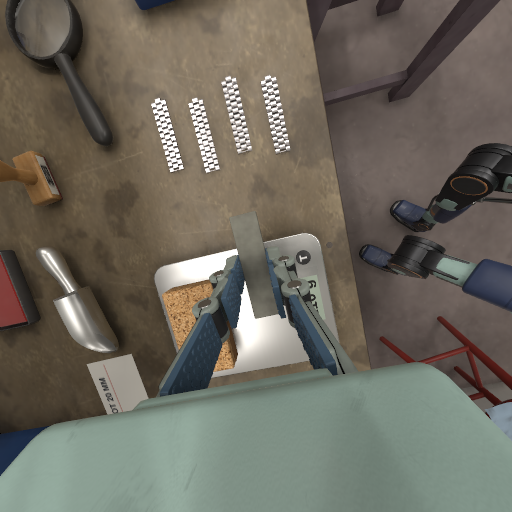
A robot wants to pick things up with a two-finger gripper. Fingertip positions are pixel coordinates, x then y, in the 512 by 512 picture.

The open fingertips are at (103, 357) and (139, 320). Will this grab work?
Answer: No

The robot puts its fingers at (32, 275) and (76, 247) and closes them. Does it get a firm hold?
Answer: No

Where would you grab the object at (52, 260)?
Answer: [[59, 316], [110, 292]]

